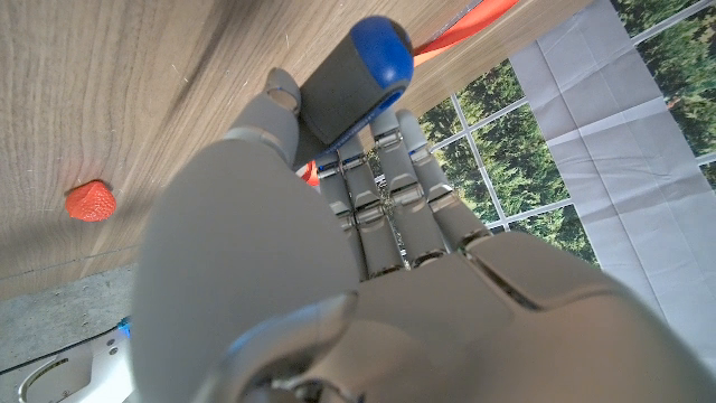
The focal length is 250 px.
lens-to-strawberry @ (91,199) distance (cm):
30.2
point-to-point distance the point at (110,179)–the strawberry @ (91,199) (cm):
3.0
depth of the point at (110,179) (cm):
31.8
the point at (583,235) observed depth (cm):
46.1
